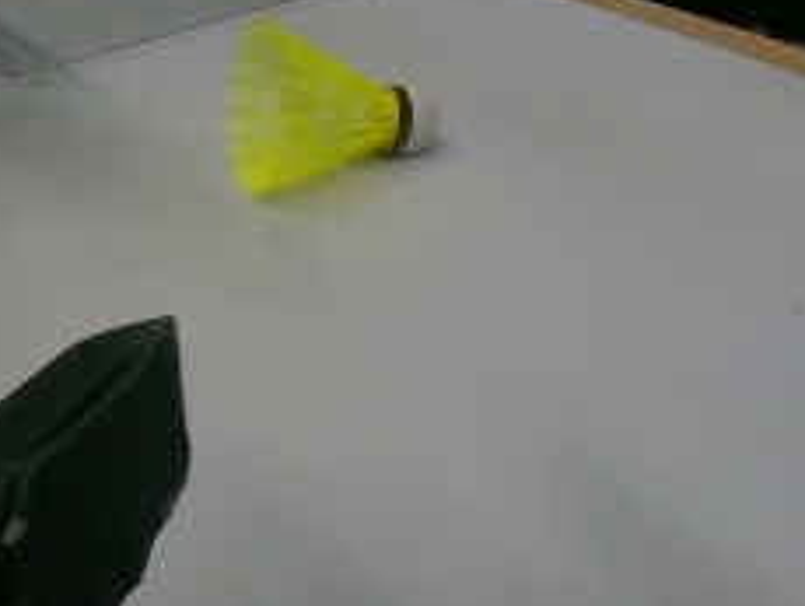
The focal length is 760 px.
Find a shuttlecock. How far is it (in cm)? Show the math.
Pixel: (320, 110)
Edges: (289, 187), (346, 67)
Size in pixels = √((346 - 289)² + (187 - 67)²) = 133 px
Physical size ≈ 5.1 cm
Depth = focal length × physical size / size in pixels = 760 × 5.1 / 133 = 29.1 cm
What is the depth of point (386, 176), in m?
0.309
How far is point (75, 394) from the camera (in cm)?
7.1
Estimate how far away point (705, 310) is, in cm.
25.5
